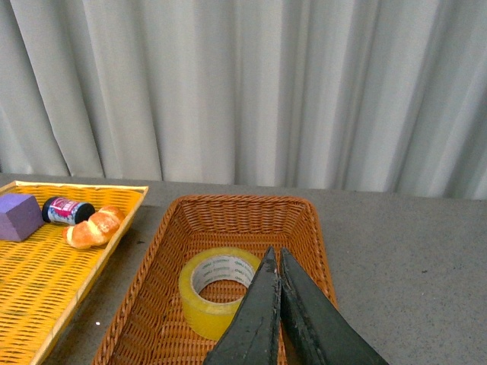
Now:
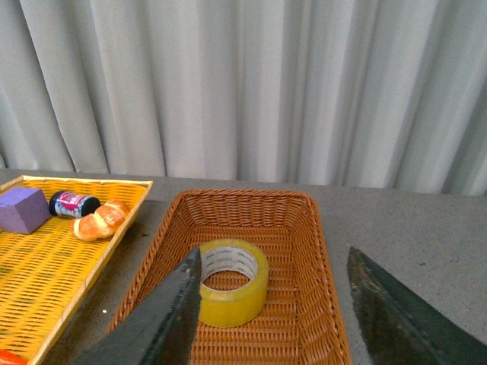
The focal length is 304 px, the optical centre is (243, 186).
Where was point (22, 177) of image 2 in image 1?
[14, 182]
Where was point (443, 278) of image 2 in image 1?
[446, 286]
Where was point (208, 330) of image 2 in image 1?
[204, 343]
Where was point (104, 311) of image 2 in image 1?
[98, 323]
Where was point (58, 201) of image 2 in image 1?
[51, 207]
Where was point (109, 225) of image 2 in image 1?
[103, 233]
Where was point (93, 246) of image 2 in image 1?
[87, 254]
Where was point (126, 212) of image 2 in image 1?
[121, 219]
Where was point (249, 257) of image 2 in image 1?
[247, 266]
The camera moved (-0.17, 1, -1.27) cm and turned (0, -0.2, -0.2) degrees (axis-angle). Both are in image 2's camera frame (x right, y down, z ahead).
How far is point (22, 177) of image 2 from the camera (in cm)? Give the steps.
Same point in image 1: (14, 182)
Lens distortion: small
With the camera's turn undone = (14, 182) rotated by (0, 0.2, 0.2) degrees = (16, 181)
Parallax in x = 16 - 22 = -6 px, too small to triangulate
Estimated depth ≈ 61.3 cm
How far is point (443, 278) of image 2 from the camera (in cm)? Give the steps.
Same point in image 1: (446, 286)
Lens distortion: small
With the camera's turn undone = (446, 286) rotated by (0, 0.2, 0.2) degrees = (447, 287)
Parallax in y = 287 - 278 = 9 px, too small to triangulate
Estimated depth ≈ 45.9 cm
